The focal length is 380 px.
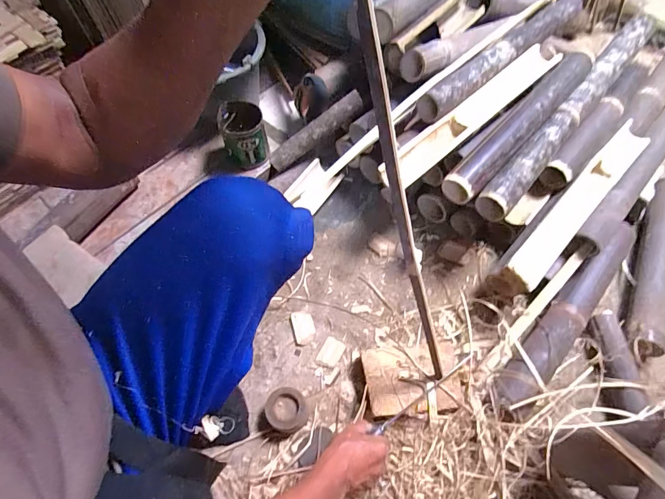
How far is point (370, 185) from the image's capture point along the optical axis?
89.4 cm

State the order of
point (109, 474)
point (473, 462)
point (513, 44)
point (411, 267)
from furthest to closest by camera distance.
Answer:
point (513, 44)
point (473, 462)
point (411, 267)
point (109, 474)

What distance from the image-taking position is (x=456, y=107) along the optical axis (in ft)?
2.411

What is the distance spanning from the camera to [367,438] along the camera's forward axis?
0.541 meters

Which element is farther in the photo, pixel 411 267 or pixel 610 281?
pixel 610 281

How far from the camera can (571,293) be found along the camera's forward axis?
707 millimetres

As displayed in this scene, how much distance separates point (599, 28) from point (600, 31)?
0.010 metres

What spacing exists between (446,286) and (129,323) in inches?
24.62

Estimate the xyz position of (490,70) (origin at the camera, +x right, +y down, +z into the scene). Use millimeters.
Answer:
(325, -369, 777)

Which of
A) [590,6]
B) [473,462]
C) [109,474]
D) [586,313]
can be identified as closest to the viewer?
[109,474]

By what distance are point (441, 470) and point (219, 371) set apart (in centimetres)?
41.9

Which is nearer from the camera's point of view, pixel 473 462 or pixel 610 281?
pixel 473 462

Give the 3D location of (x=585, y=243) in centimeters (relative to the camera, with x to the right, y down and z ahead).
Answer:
(47.3, -1.2, 70.5)

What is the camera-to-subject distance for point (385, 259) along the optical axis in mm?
824

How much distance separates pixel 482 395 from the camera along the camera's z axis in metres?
0.657

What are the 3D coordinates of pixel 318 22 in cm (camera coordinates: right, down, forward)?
(-3.5, -56.8, 94.5)

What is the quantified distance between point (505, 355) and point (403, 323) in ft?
0.636

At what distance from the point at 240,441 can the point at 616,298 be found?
77.3cm

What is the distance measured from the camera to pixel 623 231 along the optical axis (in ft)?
2.465

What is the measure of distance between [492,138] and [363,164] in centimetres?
28.8

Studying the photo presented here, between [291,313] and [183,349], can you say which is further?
[291,313]

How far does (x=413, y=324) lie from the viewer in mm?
754

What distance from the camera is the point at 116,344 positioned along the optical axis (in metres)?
0.369
